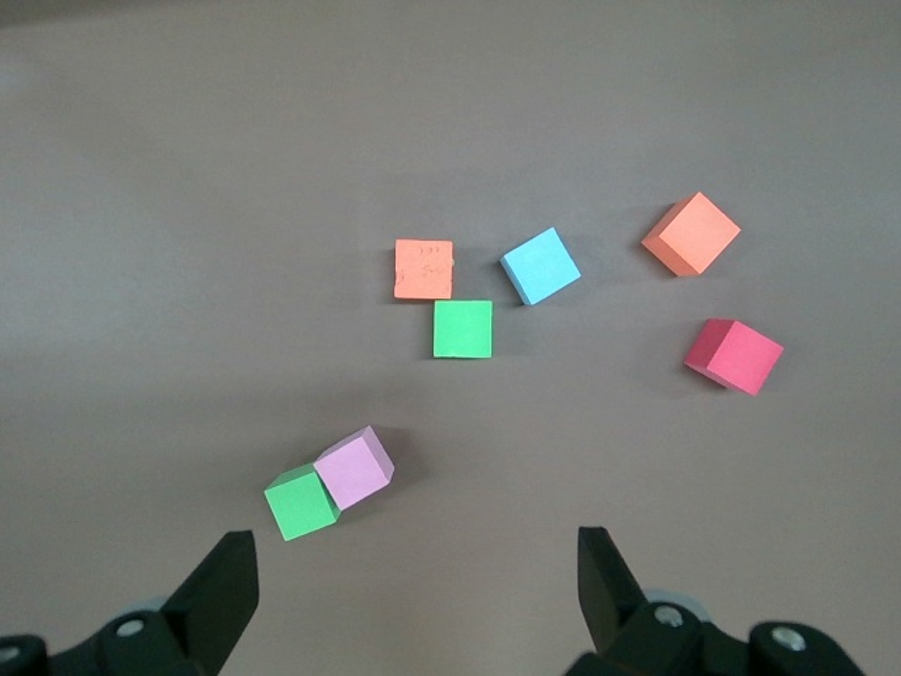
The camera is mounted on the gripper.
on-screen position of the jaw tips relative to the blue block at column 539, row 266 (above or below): below
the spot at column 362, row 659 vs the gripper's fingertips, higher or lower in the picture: lower
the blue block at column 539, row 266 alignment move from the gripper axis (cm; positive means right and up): [10.4, 8.8]
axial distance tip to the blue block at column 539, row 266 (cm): 41.4
